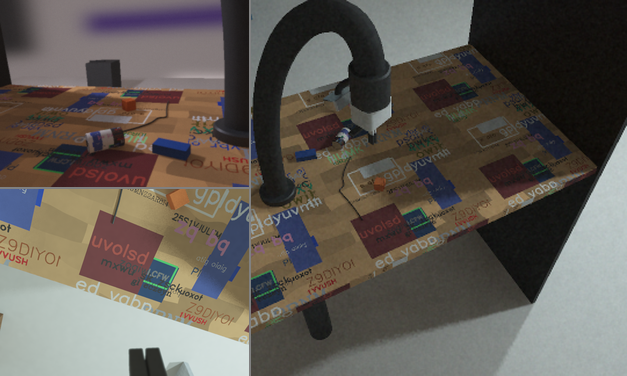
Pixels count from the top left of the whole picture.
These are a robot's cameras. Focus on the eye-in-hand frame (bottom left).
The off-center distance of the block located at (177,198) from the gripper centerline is 8.7 cm to the right.
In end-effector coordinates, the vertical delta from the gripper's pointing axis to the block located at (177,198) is 6.9 cm up.
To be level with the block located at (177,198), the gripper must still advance 26.7 cm.
